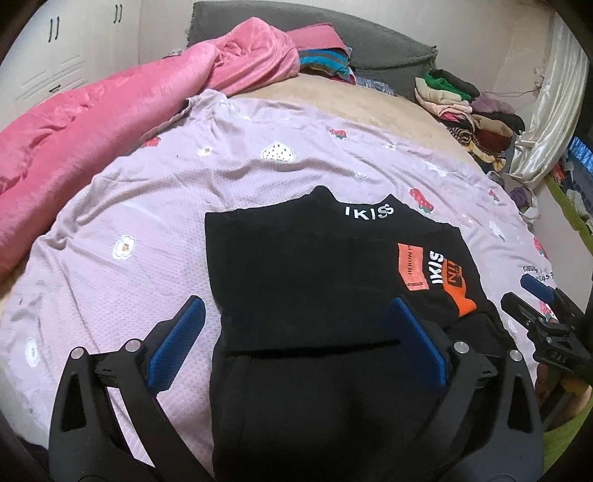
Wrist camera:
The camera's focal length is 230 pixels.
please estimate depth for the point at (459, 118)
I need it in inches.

From the lens, the point at (459, 118) is about 46.4 in away.

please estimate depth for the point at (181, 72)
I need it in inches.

From the lens, the point at (181, 72) is about 17.3 in away.

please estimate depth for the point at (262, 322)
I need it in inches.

From the lens, the point at (262, 322) is about 7.3 in away.

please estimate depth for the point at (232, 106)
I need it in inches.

From the lens, the point at (232, 106) is about 20.4 in away.

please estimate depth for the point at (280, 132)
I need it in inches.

From the lens, the point at (280, 132) is about 17.0 in away.

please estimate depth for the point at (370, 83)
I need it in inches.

From the lens, the point at (370, 83) is about 55.2 in away.

